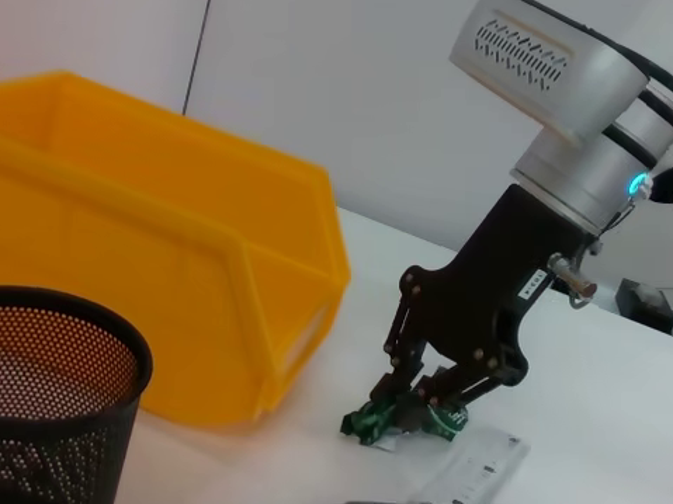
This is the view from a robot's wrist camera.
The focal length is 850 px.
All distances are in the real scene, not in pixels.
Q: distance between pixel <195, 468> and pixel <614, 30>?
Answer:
536 millimetres
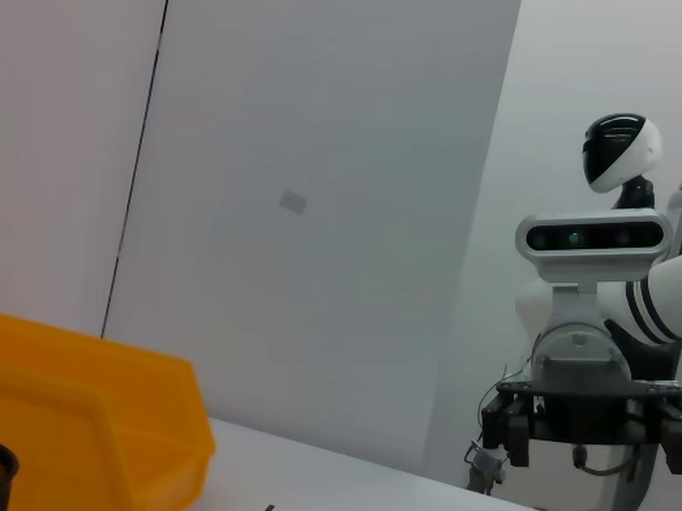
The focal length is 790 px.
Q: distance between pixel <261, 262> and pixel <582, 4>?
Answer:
1869 millimetres
